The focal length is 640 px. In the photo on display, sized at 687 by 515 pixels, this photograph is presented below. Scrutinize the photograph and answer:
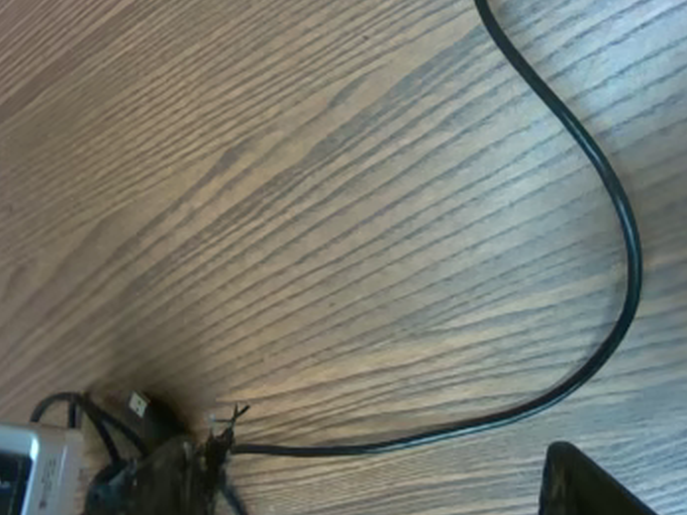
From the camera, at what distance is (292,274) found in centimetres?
32.6

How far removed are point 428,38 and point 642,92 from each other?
9.1 cm

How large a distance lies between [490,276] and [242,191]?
13.2 centimetres

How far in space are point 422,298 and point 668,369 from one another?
4.25 inches

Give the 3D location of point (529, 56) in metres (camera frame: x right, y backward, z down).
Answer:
(0.076, -0.255, -0.082)

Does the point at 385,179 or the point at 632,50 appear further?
the point at 385,179

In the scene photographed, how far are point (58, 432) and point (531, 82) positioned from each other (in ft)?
0.82

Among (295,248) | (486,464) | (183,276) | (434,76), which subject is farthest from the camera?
(183,276)

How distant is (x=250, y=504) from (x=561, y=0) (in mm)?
302

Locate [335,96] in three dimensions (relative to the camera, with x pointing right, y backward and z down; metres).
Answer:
(-0.003, -0.297, -0.075)

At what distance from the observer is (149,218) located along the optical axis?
0.36 metres

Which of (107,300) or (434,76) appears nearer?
(434,76)

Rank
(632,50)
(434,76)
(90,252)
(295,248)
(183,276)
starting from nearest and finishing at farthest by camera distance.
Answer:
(632,50) → (434,76) → (295,248) → (183,276) → (90,252)

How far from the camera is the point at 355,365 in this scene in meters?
0.32

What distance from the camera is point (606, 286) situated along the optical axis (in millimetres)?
259

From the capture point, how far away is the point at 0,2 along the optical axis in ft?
1.25

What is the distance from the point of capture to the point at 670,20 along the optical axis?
23.0 cm

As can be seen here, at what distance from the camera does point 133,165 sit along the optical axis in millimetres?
358

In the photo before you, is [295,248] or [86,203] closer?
[295,248]

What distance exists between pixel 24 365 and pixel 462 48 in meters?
0.34

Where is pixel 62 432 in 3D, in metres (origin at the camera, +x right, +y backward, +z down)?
(-0.122, -0.289, 0.076)

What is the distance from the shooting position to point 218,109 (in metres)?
0.33

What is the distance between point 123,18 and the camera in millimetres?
343
